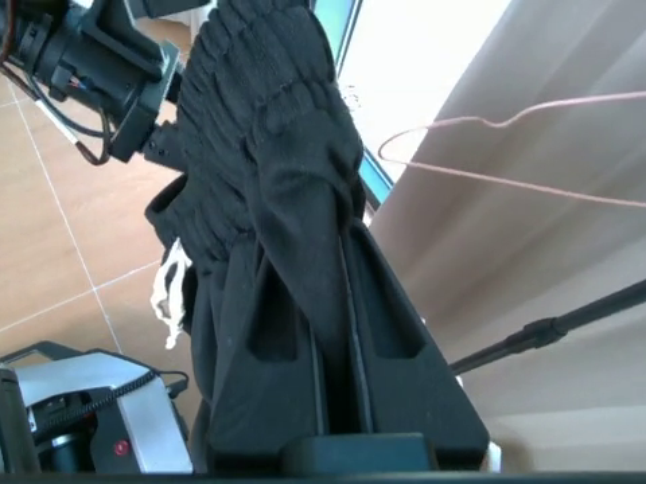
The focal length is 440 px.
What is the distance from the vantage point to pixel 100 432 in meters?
0.908

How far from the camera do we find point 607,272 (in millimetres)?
706

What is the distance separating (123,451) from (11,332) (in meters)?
0.520

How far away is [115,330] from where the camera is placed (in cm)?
119.1

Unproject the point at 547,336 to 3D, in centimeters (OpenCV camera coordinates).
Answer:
(27.6, 11.8, 56.0)

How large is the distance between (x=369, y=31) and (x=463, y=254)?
0.756 metres

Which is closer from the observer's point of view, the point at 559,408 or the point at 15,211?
the point at 559,408

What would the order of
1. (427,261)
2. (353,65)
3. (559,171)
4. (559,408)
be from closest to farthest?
(559,171), (559,408), (427,261), (353,65)

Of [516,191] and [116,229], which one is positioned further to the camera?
[116,229]

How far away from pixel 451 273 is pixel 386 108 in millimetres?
616

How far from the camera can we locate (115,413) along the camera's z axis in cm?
92.7

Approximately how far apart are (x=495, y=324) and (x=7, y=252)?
4.417 ft

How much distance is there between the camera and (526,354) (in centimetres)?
97.9

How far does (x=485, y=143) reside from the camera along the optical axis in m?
0.812

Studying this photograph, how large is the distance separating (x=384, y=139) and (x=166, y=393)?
1.044 meters

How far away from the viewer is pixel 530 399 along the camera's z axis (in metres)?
1.000

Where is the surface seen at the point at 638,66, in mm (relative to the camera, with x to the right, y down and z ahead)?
(378, -212, 552)

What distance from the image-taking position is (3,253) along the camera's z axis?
1.199 metres

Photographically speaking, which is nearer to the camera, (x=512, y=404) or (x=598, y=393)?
(x=598, y=393)

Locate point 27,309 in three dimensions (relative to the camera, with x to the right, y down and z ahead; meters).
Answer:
(-0.836, 0.193, 1.151)

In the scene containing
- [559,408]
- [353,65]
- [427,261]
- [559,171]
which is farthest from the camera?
[353,65]

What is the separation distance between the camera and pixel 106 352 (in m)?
0.993

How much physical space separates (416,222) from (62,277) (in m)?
1.017
